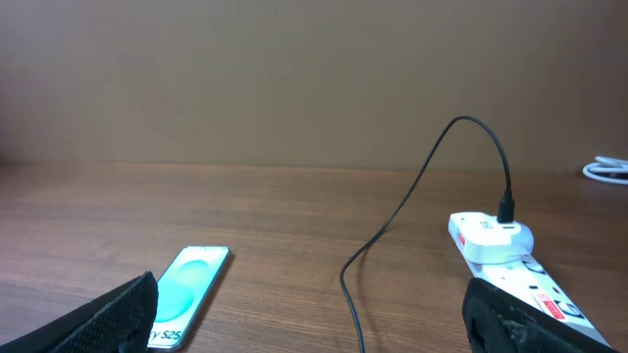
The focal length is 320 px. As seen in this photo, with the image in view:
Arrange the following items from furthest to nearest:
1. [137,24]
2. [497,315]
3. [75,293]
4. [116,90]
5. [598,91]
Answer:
[116,90], [137,24], [598,91], [75,293], [497,315]

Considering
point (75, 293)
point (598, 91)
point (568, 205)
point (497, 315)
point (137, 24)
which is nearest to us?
point (497, 315)

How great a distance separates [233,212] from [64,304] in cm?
24.2

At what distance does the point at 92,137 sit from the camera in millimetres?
783

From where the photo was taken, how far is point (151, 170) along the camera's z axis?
0.726 metres

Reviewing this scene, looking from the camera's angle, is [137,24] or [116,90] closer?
[137,24]

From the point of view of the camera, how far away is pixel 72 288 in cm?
38.3

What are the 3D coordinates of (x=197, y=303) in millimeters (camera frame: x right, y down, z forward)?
(-120, 136, 336)

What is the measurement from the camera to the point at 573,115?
0.530m

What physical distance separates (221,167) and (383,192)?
0.366 meters

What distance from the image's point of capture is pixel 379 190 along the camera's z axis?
1.832 ft

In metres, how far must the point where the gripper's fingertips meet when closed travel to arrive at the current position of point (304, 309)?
0.259

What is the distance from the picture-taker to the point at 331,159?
663 millimetres

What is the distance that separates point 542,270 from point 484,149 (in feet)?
1.003

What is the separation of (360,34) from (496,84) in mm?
245

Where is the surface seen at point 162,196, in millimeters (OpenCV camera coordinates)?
(-280, 40, 599)

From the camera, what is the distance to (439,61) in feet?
1.770

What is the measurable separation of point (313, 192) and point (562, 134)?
444 millimetres

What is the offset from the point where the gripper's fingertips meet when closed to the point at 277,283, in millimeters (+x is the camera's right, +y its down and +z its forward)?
(-39, 90, 272)

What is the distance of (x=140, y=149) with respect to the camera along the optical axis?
0.764m

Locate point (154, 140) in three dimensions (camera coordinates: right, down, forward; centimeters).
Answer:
(-36.7, -8.2, 74.5)

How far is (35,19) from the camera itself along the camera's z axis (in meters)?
0.676

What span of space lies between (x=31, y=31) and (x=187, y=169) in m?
0.450

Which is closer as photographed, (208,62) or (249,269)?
(249,269)

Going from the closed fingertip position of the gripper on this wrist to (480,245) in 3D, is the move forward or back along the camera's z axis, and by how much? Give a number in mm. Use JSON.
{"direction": "forward", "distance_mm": 235}

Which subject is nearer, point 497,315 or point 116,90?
point 497,315

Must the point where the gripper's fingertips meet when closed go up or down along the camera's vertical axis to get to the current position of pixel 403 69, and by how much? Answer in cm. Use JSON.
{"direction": "up", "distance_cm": 22.2}
